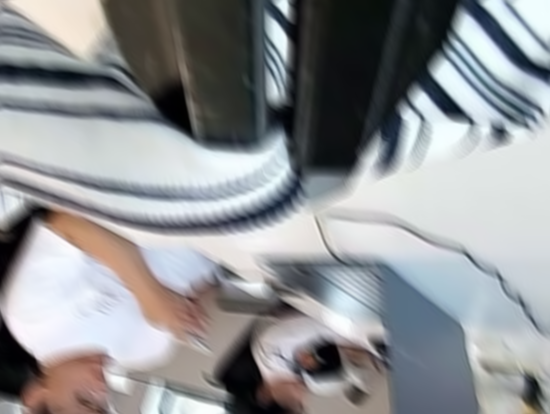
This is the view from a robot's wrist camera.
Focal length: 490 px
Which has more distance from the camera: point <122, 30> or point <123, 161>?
point <123, 161>
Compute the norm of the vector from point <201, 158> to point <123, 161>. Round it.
roughly 2 cm
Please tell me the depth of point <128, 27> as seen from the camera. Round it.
roughly 6 cm
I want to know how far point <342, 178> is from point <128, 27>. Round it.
roughly 4 cm
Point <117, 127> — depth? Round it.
roughly 9 cm
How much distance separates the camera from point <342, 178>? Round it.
roughly 8 cm
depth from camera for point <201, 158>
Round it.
roughly 8 cm
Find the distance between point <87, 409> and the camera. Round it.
roughly 94 cm
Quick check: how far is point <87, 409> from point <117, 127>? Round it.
roughly 100 cm
